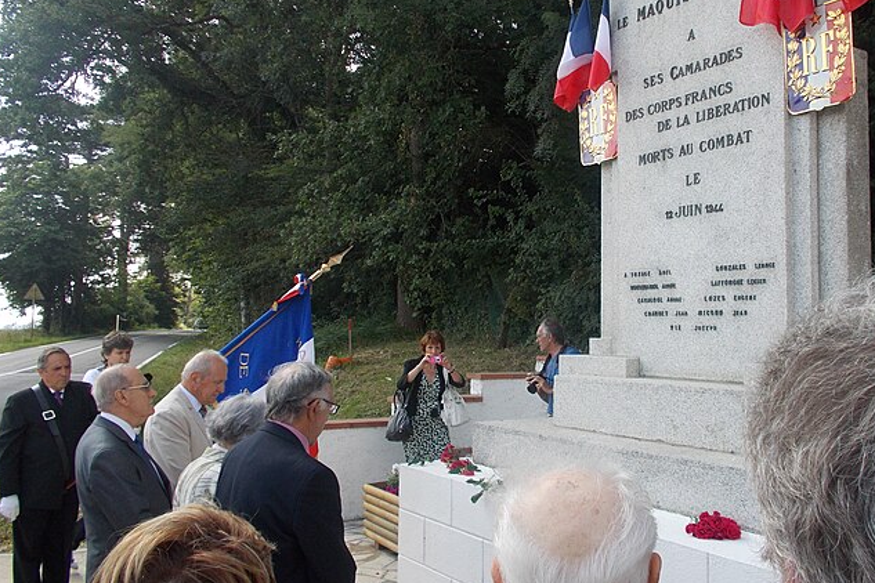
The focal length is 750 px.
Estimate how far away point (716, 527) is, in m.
2.93
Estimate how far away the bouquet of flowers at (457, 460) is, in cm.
461.3
